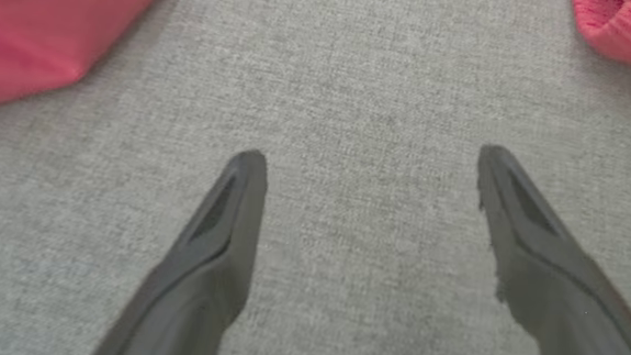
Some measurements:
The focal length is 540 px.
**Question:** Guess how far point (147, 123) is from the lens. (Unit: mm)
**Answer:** The depth is 151 millimetres.

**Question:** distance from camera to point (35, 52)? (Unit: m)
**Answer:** 0.145 metres.

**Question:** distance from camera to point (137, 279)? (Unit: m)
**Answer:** 0.135 metres or so.

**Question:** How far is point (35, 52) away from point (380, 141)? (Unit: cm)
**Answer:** approx 9.5 centimetres

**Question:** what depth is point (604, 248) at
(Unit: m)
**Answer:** About 0.136 metres from the camera.

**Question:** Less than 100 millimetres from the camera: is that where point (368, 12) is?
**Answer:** No

